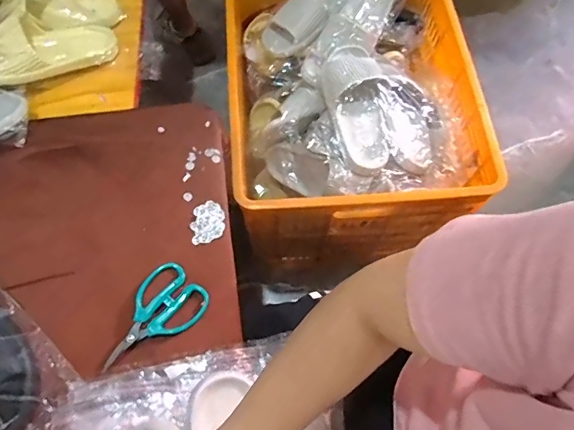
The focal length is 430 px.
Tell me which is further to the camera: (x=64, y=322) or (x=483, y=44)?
(x=483, y=44)

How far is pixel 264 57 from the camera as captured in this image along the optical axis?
963 millimetres

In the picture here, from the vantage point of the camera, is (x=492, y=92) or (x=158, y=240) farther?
(x=492, y=92)

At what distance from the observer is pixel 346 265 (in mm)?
1061

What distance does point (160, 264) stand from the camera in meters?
0.573

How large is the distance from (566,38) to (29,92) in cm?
154.8

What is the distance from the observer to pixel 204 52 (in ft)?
4.485

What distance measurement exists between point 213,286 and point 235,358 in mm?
94

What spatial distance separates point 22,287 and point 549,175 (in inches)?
50.42

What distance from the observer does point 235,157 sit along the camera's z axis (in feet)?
2.526

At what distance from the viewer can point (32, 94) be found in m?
0.736

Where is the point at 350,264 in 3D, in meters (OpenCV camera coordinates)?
(0.151, 0.117, 1.054)

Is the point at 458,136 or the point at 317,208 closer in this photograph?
the point at 317,208

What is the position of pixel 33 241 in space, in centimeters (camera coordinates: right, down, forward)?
(-34.7, 3.6, 58.0)

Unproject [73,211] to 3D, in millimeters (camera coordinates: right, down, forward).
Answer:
(-304, -6, 603)

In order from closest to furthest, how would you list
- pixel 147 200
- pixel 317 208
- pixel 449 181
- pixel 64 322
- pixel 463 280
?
pixel 463 280, pixel 64 322, pixel 147 200, pixel 317 208, pixel 449 181

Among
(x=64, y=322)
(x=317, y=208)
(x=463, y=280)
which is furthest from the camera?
(x=317, y=208)

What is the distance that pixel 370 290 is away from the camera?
1.093 ft

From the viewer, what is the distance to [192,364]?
20.88 inches

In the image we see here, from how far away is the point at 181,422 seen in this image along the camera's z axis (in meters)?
0.494

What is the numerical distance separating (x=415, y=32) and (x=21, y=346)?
0.982 metres

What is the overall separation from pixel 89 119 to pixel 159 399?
43.5 centimetres

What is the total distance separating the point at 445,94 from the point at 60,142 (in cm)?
73.7
